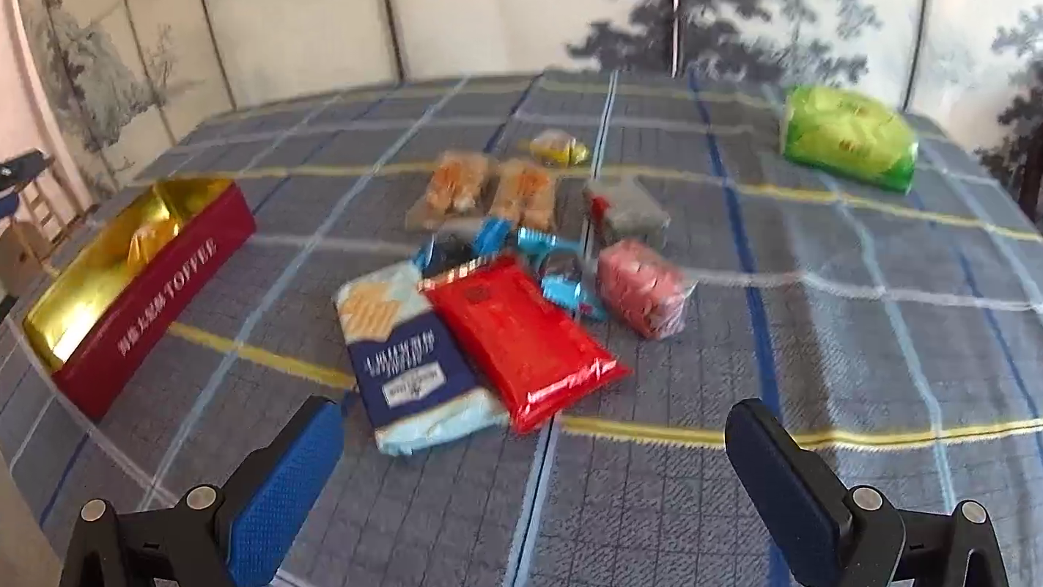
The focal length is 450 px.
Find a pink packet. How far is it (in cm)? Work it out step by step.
Position in the image: (642, 289)
Edge pixels: (597, 257), (684, 320)
Apparent size = √((684 − 597)² + (320 − 257)²) = 107 px
True size ≈ 5.6 cm
Distance from the camera = focal length × true size ÷ apparent size = 450 × 5.6 ÷ 107 = 23.6 cm
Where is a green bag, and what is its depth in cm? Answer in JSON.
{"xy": [851, 139], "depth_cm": 31.3}
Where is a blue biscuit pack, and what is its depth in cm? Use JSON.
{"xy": [411, 366], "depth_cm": 21.0}
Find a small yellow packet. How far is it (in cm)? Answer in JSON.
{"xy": [559, 150], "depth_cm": 34.7}
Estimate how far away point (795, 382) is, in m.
0.196
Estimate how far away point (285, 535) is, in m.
0.067
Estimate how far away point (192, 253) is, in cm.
28.3
